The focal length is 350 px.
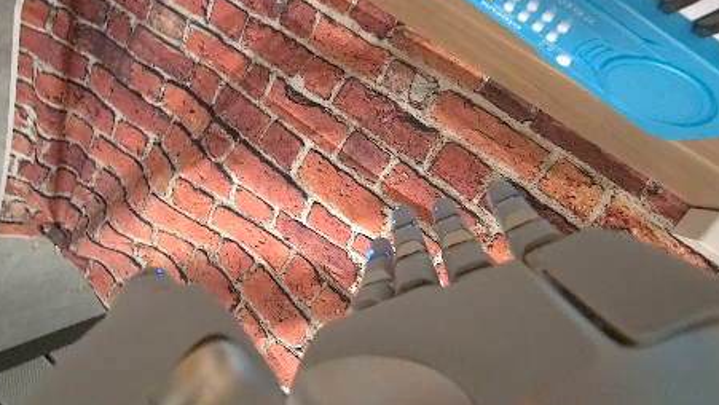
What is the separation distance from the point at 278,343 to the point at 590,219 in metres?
0.55

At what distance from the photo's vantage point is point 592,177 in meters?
0.52

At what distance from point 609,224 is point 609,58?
38.0 centimetres

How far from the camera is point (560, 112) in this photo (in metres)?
0.50

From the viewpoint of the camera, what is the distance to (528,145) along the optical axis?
0.54m

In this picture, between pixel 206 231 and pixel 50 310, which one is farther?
pixel 50 310

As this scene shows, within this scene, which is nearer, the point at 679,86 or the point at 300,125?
the point at 679,86

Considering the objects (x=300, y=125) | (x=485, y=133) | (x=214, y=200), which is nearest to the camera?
(x=485, y=133)

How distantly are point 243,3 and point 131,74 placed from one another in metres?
0.34

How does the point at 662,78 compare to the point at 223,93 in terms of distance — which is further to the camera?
the point at 223,93

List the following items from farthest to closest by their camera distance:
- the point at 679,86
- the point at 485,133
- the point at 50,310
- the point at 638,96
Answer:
1. the point at 50,310
2. the point at 485,133
3. the point at 638,96
4. the point at 679,86

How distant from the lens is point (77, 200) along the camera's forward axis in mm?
966

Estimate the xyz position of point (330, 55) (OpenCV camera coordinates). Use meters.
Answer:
(-0.053, -0.252, 0.663)

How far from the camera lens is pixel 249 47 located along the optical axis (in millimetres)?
744

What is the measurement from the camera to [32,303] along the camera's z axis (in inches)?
51.18

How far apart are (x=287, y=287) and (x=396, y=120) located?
357mm

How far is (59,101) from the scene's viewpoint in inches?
35.79

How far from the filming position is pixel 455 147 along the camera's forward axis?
56.6cm

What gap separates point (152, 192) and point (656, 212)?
3.028 ft

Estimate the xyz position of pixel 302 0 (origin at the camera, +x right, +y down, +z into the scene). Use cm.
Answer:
(-11.1, -35.9, 69.3)

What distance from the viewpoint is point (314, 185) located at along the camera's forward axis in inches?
24.76

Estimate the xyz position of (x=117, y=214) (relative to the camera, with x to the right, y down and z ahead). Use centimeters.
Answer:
(-57.0, 2.6, 84.2)

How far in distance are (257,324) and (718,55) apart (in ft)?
2.24
